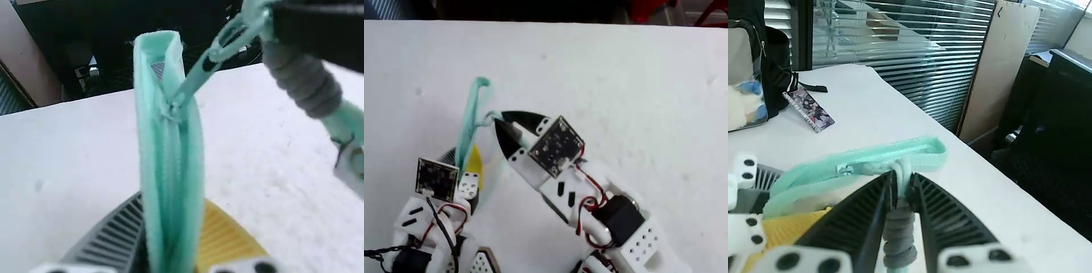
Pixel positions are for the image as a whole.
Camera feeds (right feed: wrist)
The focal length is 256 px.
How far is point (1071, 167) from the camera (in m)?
0.699
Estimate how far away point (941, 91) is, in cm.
111.0
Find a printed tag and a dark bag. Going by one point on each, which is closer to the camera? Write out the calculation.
Printed tag: at (810, 109), depth ≈ 49.3 cm
Dark bag: at (750, 68), depth ≈ 39.5 cm
Comparison: 39.5 < 49.3
Answer: dark bag
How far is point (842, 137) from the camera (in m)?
0.494
